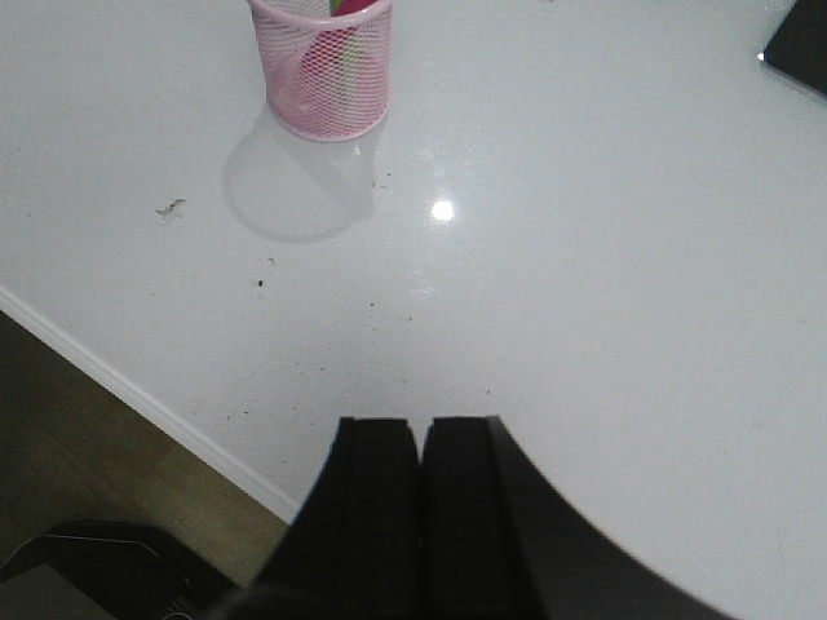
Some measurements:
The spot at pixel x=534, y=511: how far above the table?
249 millimeters
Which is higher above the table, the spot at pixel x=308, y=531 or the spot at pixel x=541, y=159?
the spot at pixel x=308, y=531
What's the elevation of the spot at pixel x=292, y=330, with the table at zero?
0 millimeters
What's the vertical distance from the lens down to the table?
338 millimeters
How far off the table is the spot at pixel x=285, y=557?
252 millimeters
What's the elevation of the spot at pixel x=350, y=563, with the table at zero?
253 millimeters
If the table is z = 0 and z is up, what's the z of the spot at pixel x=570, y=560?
257 millimeters
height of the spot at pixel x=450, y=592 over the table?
255 millimeters
